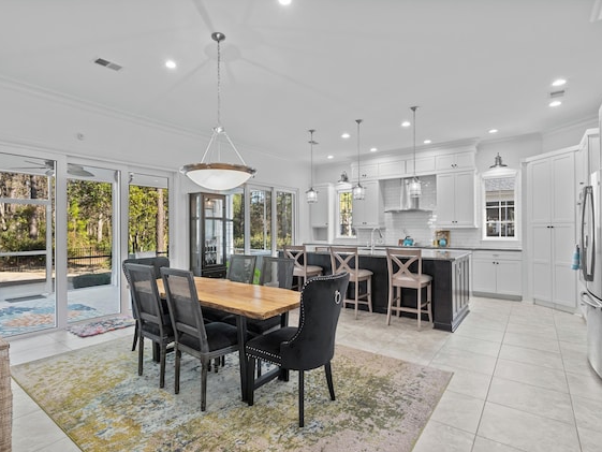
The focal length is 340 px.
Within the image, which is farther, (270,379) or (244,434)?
(270,379)

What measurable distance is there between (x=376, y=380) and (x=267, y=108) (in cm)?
351

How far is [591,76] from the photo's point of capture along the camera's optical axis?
376 centimetres

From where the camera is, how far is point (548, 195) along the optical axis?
536cm

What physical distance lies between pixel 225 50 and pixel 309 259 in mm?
3460

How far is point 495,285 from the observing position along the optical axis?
6038 mm

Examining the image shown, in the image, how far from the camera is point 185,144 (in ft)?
17.6

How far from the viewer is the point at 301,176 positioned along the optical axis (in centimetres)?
809

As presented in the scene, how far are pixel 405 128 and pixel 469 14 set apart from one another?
2981 millimetres

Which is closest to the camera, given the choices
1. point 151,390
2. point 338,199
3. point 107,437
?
point 107,437

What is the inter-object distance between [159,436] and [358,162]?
6490mm

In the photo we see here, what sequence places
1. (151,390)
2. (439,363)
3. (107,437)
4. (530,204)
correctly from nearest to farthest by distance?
(107,437) < (151,390) < (439,363) < (530,204)

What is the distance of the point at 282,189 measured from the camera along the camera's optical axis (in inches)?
296

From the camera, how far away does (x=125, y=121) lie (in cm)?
457

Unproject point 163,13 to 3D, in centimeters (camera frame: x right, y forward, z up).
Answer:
(-102, 248, 158)

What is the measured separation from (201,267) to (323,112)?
9.80ft

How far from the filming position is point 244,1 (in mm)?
2380

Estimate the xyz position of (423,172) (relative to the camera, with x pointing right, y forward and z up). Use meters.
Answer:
(2.41, 6.84, 1.07)

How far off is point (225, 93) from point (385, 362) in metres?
3.44

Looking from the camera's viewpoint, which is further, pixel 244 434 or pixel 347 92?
pixel 347 92

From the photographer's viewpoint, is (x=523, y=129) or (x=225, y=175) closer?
(x=225, y=175)

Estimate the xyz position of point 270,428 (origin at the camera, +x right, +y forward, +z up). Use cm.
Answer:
(-20, 216, -130)

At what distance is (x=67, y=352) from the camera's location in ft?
11.1
